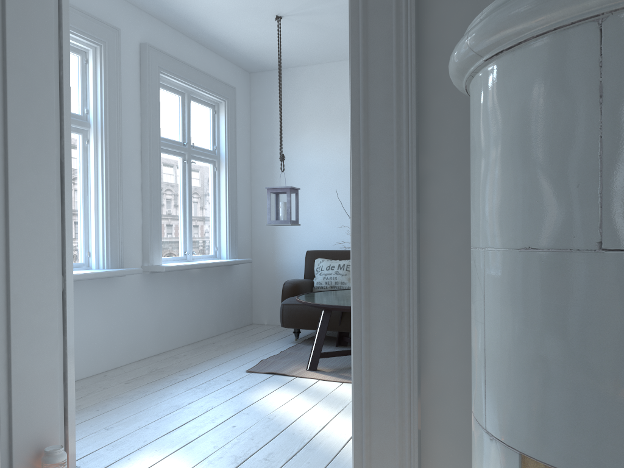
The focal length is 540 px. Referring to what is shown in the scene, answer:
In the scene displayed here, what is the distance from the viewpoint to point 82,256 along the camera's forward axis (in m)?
3.85

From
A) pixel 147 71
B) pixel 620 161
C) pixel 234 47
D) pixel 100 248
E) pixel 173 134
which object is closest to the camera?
pixel 620 161

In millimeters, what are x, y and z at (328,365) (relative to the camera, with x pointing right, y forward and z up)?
(126, 4048, -914)

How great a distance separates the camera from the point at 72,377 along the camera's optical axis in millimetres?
2211

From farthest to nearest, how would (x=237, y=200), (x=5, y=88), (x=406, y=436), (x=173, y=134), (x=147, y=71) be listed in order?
1. (x=237, y=200)
2. (x=173, y=134)
3. (x=147, y=71)
4. (x=5, y=88)
5. (x=406, y=436)

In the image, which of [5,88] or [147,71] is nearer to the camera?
[5,88]

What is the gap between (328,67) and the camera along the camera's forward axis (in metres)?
5.70

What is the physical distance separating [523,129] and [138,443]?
2.36 m

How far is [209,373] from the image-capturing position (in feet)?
12.7

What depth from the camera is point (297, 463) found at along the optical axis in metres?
2.32

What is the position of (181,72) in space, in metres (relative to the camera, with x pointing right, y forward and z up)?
(-1.15, 4.74, 1.51)

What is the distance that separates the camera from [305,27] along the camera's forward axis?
15.6 ft

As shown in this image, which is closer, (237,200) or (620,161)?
(620,161)

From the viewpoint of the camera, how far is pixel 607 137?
72cm

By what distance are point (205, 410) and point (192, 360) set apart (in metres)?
1.29

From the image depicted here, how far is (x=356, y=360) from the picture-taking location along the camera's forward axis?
4.68 ft

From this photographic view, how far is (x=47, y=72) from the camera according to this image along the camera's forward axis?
2.10 m

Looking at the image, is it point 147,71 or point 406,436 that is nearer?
point 406,436

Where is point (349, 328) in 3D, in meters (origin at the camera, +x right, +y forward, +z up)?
(0.32, 4.63, -0.73)

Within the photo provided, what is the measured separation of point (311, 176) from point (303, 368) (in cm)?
245

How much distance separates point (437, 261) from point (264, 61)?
4748 mm

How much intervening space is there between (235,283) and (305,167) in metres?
1.45

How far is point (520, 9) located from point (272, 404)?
273 centimetres
